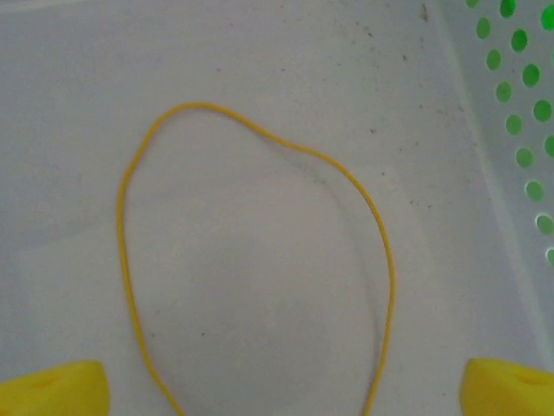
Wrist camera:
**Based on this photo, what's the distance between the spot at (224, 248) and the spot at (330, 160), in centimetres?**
5.9 centimetres.

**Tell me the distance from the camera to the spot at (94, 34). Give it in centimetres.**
17.6 centimetres.

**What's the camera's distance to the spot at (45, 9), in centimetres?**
17.4 centimetres.

